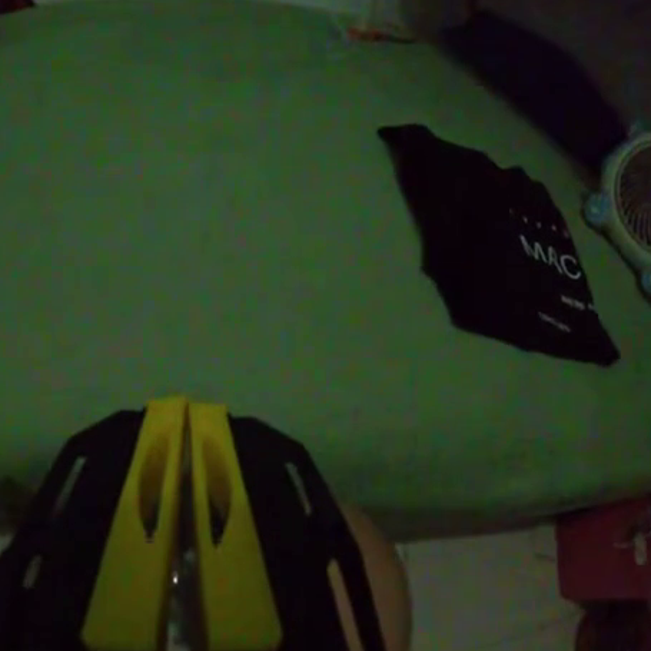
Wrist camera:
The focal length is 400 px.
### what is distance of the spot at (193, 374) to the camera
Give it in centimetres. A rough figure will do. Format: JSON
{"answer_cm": 50}

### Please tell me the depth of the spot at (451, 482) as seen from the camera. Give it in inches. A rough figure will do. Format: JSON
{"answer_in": 22}

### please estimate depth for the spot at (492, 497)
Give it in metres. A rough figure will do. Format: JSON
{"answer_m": 0.60}

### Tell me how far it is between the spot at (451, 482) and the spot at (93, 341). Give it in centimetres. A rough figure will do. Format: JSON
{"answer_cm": 56}

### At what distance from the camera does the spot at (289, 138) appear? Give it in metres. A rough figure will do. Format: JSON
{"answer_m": 0.86}

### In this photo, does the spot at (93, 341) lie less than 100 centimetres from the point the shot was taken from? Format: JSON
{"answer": true}

